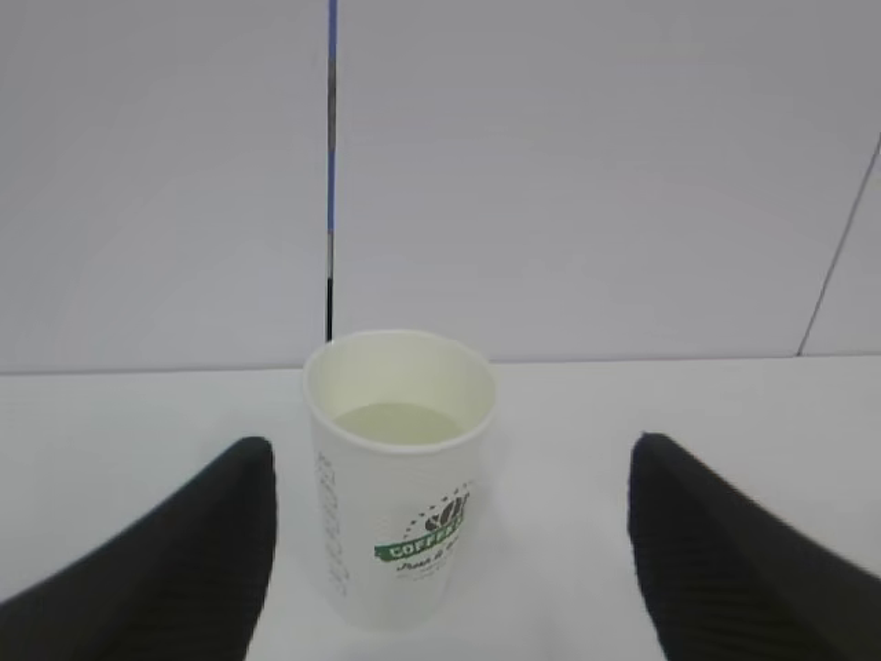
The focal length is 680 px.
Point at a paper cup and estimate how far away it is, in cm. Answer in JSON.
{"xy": [393, 499], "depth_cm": 26.2}
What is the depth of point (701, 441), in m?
0.46
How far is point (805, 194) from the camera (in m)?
0.51
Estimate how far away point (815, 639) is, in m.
0.07
